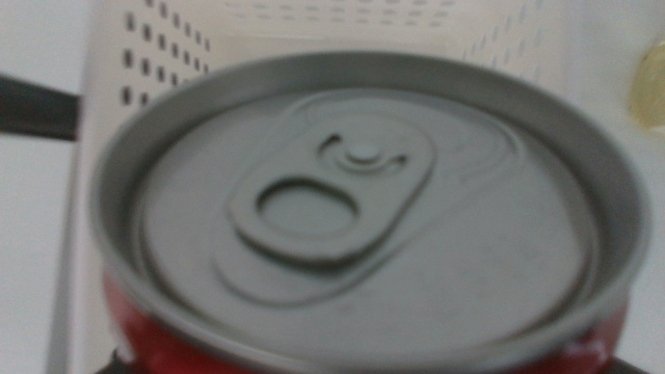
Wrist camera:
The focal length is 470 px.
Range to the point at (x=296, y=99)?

18.3 cm

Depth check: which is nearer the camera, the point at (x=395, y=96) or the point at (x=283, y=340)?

The point at (x=283, y=340)

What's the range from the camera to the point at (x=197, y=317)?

9.1 cm

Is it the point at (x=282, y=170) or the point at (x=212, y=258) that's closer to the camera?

The point at (x=212, y=258)

